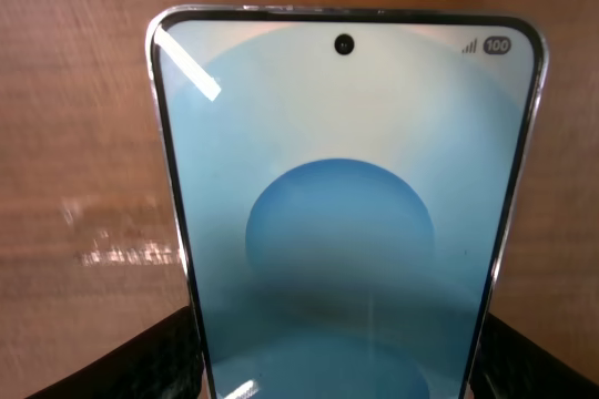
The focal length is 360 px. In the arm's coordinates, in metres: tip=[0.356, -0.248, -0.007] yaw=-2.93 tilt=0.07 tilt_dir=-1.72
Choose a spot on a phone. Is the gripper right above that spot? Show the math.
Phone: at (345, 115)
Going straight down, the gripper lands at: (336, 328)
Error right in the image ≈ 0.002 m
Error up in the image ≈ 0.057 m
Image right, in the arm's axes = (cos(yaw), sin(yaw)) = (cos(-2.93), sin(-2.93)) = (-0.978, -0.210)
Image up, in the arm's axes = (-sin(yaw), cos(yaw)) = (0.210, -0.978)
Move = error right × image right + error up × image up = 0.002 × (-0.978, -0.210) + 0.057 × (0.210, -0.978) = (0.010, -0.056) m
Goal = tip + move = (0.356, -0.248) + (0.010, -0.056) = (0.366, -0.304) m
Distance to move = √(0.010² + (-0.056)²) = 0.057 m
Lined up (within 0.02 m)? 0.057 ≥ 0.02, so no
